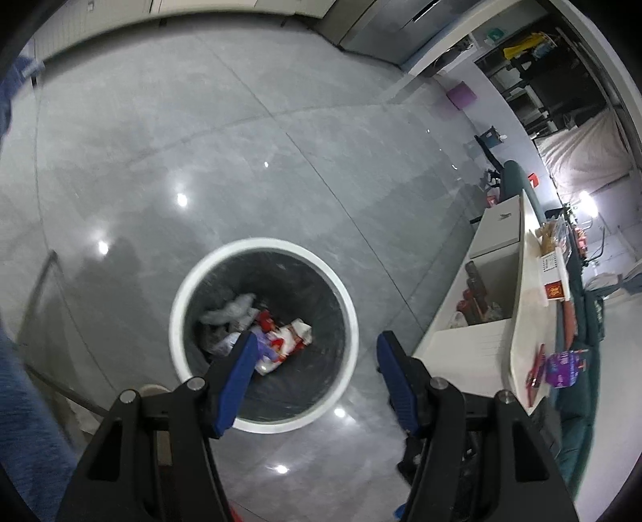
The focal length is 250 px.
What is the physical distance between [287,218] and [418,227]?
1.889 feet

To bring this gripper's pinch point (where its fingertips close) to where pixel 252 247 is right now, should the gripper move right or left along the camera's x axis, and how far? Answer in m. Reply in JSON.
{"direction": "left", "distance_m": 0.081}

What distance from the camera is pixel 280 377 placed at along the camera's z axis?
0.389 meters

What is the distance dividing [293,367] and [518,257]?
0.796m

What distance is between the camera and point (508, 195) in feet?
3.982

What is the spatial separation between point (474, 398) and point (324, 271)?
0.942ft

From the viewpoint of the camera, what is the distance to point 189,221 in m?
0.514

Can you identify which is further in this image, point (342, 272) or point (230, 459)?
point (342, 272)

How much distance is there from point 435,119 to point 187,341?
2.218 metres

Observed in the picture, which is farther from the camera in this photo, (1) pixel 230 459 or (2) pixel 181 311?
(1) pixel 230 459

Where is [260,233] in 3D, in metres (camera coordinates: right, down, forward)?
(-0.141, -0.093, 0.596)

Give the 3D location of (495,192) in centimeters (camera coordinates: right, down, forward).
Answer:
(178.1, -78.4, 189.5)

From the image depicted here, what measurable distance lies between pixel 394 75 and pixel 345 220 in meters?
1.790

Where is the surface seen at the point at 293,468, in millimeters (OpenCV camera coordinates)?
(-58, 488, 463)

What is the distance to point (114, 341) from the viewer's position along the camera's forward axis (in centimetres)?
36.4

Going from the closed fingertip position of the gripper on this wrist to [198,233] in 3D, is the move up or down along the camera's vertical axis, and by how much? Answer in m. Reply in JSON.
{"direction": "up", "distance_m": 0.122}

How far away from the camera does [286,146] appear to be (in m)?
0.716

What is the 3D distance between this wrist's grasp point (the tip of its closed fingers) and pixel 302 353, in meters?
0.312

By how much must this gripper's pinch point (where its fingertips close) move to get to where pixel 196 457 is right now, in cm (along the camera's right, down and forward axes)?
(-3.1, 1.3, -8.7)

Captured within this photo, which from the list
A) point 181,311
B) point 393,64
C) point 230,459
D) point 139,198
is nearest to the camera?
point 181,311

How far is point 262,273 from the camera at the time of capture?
378mm

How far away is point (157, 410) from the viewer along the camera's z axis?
61 millimetres

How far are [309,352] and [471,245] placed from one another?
0.866 metres

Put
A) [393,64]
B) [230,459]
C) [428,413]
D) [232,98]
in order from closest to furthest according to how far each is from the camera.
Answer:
[428,413] → [230,459] → [232,98] → [393,64]

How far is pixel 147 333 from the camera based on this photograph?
1.338 ft

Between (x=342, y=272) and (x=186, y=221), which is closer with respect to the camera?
(x=186, y=221)

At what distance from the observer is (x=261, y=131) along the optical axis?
0.686 metres
